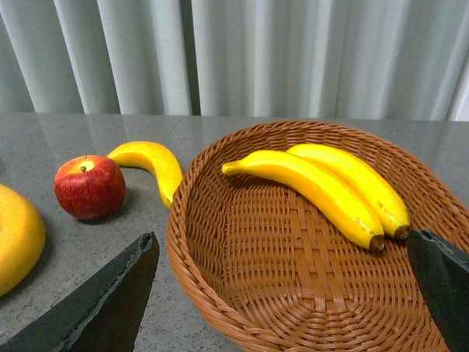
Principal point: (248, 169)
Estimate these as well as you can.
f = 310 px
- Could you estimate the x, y, z coordinates of the banana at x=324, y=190 relative to the camera? I'd like them in inches, and the axes are x right, y down, z forward.
= (3.2, 0.9, 12.9)
- The camera defines the axes x right, y down, z forward. What's the position of the apple relative to it in inches?
= (-6.6, 0.6, 12.7)
